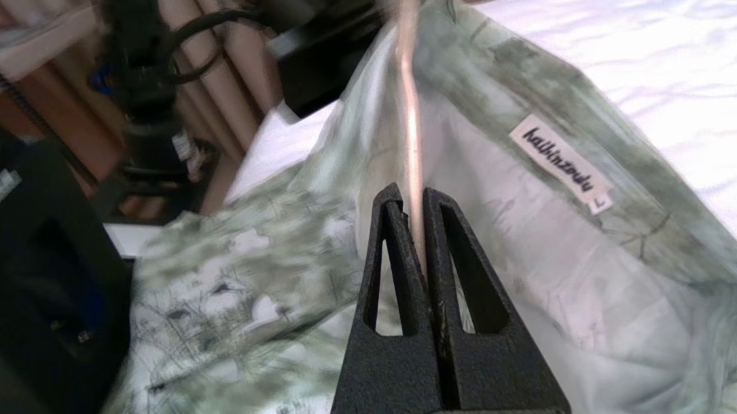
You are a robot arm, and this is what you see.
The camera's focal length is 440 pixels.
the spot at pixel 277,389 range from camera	12 in.
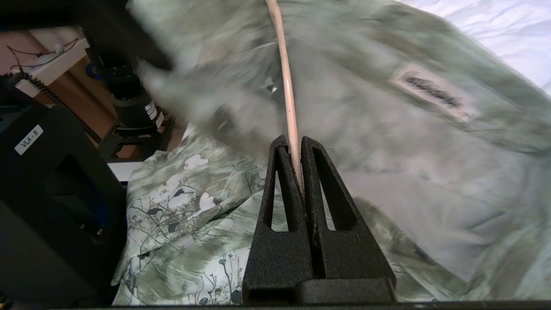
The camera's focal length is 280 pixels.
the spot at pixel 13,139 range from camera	10 in.
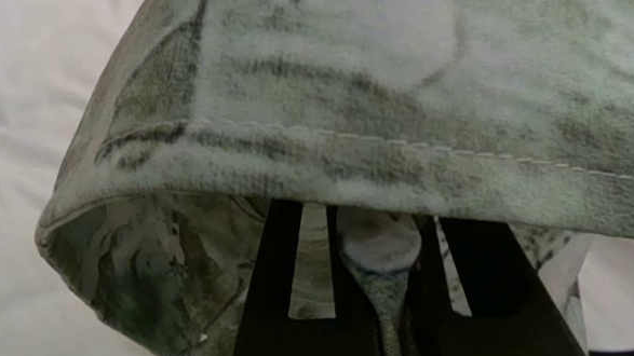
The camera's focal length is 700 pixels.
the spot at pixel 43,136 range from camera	17 in.
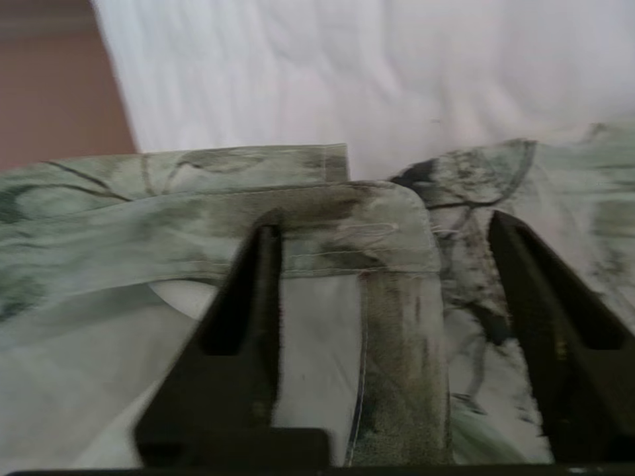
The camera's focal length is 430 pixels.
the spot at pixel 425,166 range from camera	7 in.
